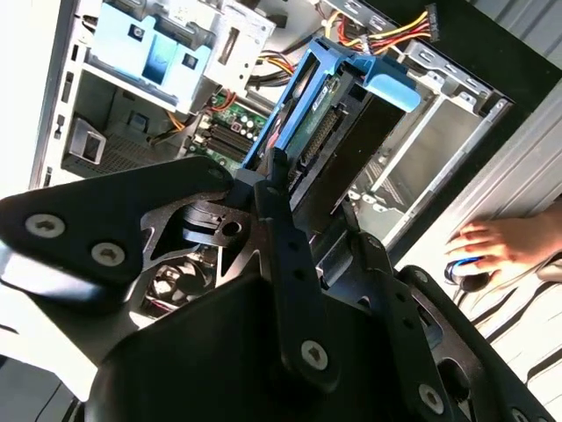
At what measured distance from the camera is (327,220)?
0.143 m

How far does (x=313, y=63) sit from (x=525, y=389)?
0.144 meters

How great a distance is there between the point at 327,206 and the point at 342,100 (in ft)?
0.135

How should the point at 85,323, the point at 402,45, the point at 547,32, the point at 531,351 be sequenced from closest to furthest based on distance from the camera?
the point at 85,323
the point at 402,45
the point at 547,32
the point at 531,351

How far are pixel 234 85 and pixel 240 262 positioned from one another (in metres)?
0.215

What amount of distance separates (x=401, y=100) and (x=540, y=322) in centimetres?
76.9

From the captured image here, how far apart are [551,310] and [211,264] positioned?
2.148 feet

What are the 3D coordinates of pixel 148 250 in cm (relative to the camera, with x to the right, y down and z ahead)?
(-3.5, 1.1, 9.2)

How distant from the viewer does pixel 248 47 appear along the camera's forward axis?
268 mm

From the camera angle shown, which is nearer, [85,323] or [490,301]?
[85,323]

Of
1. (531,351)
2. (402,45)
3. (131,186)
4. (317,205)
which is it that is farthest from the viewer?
(531,351)

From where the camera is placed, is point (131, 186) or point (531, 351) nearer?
point (131, 186)

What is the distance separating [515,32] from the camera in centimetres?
40.9

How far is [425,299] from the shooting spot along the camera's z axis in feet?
0.364

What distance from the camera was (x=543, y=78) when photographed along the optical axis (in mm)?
268

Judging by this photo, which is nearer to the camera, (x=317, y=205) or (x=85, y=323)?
(x=85, y=323)

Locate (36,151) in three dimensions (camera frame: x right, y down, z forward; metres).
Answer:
(-0.214, -0.051, 0.303)

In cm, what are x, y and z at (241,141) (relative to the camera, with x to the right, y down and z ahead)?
(-5.0, -8.8, 45.0)

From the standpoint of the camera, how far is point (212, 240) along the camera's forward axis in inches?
4.41

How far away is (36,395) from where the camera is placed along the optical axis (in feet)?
4.298

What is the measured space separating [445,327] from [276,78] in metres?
0.338

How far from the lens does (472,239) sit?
0.523m

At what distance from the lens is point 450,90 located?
0.294 m
